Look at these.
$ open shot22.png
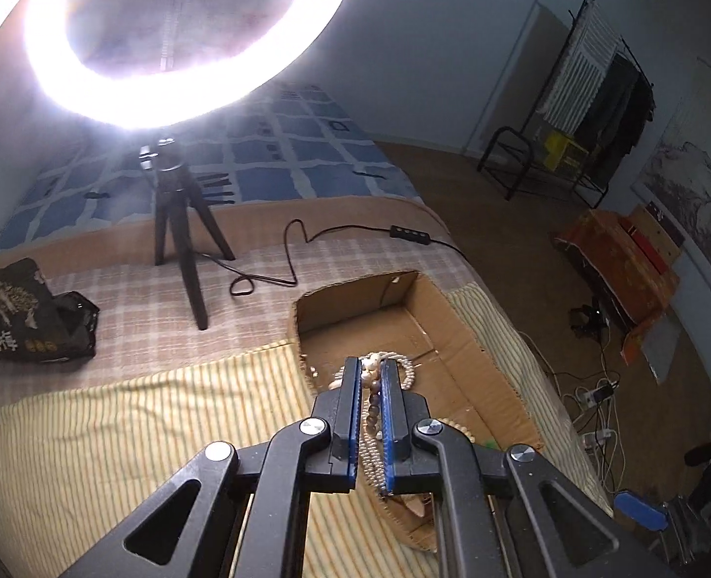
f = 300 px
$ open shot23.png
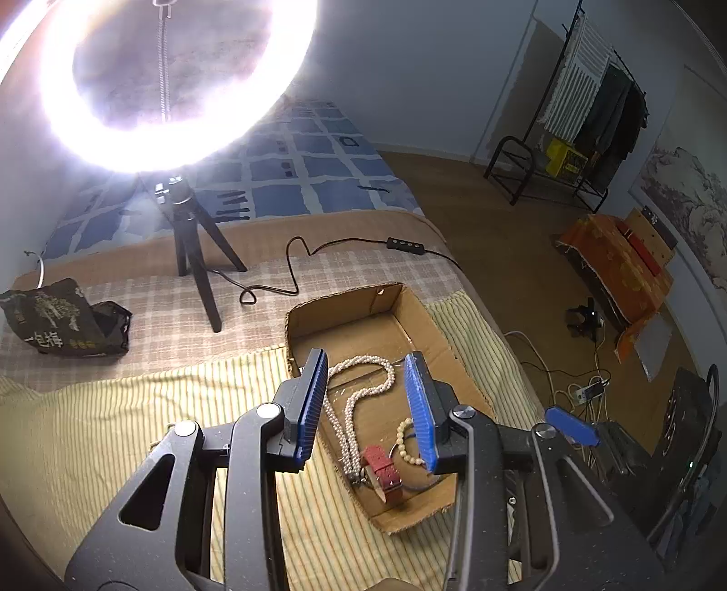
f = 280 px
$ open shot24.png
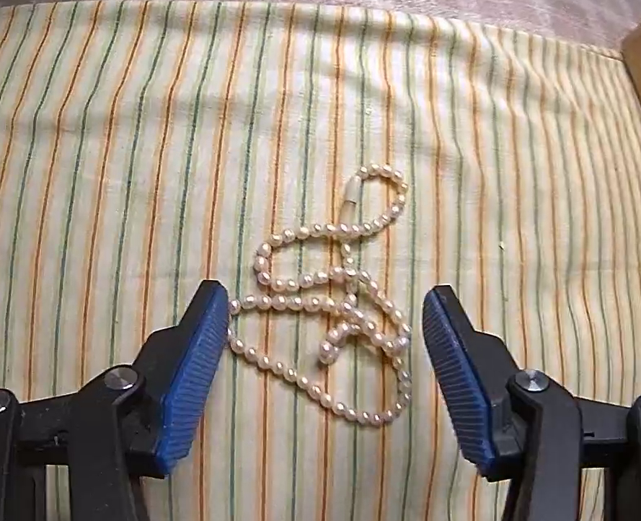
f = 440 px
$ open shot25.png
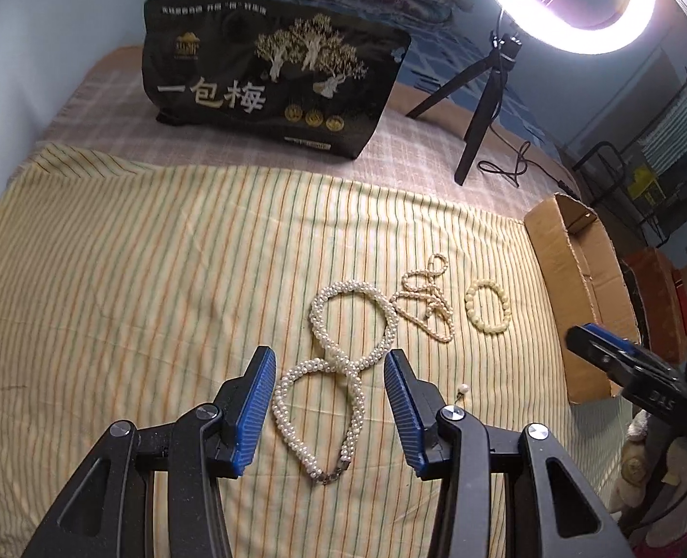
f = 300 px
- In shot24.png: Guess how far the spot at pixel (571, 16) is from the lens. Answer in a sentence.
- The camera is 7.7 inches from the spot at pixel (571, 16).
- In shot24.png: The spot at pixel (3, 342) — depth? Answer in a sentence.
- That's 4.5 inches.
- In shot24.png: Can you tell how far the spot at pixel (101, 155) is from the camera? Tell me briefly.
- Roughly 5.1 inches from the viewpoint.
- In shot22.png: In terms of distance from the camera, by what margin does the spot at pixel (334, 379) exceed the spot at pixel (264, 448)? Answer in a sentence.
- The spot at pixel (334, 379) sits 9.1 inches further back.
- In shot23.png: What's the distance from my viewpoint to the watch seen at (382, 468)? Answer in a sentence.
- I'd say 8.5 inches.
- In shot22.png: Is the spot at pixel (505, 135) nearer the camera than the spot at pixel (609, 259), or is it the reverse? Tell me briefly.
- Closer: the spot at pixel (609, 259)
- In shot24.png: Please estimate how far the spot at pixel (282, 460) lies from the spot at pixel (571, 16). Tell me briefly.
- 10.1 inches or so.
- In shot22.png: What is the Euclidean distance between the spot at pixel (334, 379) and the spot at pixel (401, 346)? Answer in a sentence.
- I get 3.6 inches.
